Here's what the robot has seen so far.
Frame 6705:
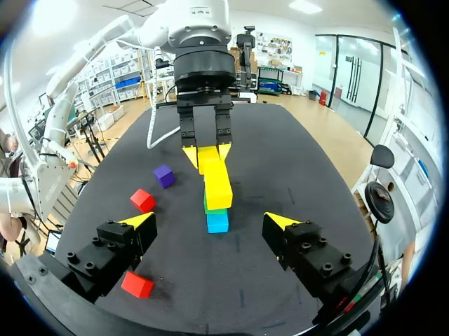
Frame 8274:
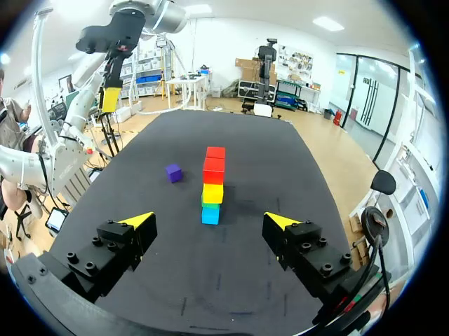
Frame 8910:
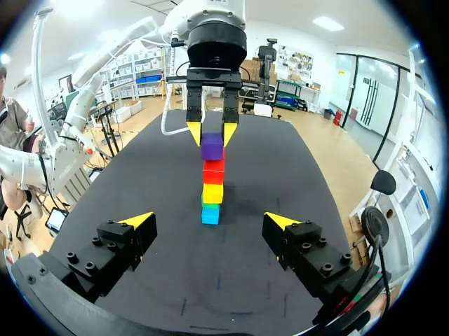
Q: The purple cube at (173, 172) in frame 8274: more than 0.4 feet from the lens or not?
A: Yes
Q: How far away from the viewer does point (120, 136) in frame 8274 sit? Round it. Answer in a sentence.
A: Seen from the camera, point (120, 136) in frame 8274 lies at a depth of 6 feet.
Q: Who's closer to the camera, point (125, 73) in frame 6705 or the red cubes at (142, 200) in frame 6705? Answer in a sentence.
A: Looking at point (125, 73) in frame 6705 and the red cubes at (142, 200) in frame 6705, what sits nearer the lens is the red cubes at (142, 200) in frame 6705.
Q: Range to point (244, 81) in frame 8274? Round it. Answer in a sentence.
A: The camera sees point (244, 81) in frame 8274 at a depth of 10 feet.
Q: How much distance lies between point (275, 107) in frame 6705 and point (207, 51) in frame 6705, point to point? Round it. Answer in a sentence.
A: The distance separating point (275, 107) in frame 6705 and point (207, 51) in frame 6705 is roughly 2 feet.
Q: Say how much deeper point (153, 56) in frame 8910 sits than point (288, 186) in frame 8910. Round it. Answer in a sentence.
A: From the camera, point (153, 56) in frame 8910 is more distant than point (288, 186) in frame 8910 by 9 feet.
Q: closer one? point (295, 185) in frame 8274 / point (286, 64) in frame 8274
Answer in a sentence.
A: Weighing point (295, 185) in frame 8274 against point (286, 64) in frame 8274 for camera distance, the nearer is point (295, 185) in frame 8274.
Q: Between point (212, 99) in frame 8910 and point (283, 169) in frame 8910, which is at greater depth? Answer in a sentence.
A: Of point (212, 99) in frame 8910 and point (283, 169) in frame 8910, the more distant from the viewpoint is point (212, 99) in frame 8910.
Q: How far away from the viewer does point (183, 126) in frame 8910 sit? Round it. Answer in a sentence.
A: In camera coordinates, point (183, 126) in frame 8910 has a depth of 2 feet.
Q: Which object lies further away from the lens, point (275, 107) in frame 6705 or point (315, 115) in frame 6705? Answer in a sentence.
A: Looking at point (275, 107) in frame 6705 and point (315, 115) in frame 6705, the one further back is point (315, 115) in frame 6705.
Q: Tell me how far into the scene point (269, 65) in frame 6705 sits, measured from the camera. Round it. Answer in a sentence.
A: The distance from the camera to point (269, 65) in frame 6705 comes out to 11 feet.
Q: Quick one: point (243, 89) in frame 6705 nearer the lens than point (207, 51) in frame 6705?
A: No
